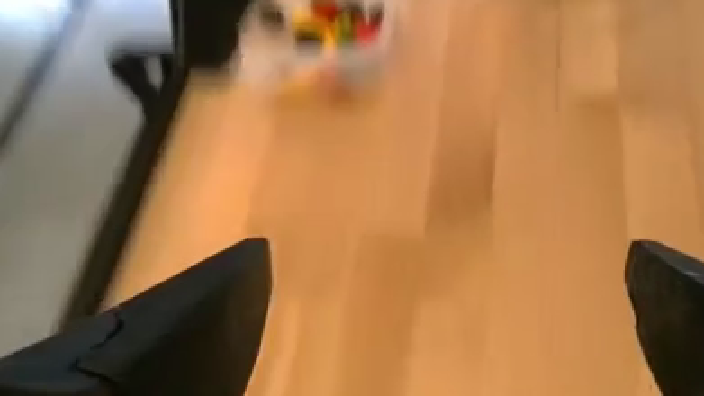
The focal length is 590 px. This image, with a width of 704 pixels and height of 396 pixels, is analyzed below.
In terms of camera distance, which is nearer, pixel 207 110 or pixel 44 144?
pixel 207 110

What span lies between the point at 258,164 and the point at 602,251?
0.911 ft

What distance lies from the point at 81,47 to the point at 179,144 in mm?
1765

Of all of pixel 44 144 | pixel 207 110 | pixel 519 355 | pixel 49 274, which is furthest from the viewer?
pixel 44 144

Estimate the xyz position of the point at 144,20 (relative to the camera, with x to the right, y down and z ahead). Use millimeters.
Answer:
(-711, -615, 2040)

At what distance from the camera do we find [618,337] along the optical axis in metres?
0.358

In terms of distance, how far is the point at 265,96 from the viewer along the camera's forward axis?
0.529 meters

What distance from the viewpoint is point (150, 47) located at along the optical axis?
0.549 m

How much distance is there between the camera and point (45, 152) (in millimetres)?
1824

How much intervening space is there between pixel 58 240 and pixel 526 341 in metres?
1.559

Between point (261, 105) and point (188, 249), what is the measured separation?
14.2cm

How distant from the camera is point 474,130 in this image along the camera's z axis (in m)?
0.458

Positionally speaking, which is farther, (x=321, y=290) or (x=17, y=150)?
(x=17, y=150)

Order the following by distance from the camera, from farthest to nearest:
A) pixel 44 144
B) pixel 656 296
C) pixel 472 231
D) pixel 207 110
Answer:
pixel 44 144 → pixel 207 110 → pixel 472 231 → pixel 656 296

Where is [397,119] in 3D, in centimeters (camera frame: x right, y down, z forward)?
(3.8, -6.5, 48.2)

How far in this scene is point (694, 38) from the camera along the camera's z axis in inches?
17.52

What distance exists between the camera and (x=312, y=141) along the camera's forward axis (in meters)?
0.492

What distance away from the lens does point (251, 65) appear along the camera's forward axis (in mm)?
505

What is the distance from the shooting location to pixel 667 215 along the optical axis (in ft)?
1.264

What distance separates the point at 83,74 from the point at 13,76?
10.88 inches

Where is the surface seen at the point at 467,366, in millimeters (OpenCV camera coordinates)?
(75, 108, 375)

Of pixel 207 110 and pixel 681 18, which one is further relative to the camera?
pixel 207 110

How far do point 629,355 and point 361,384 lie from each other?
17.1 centimetres
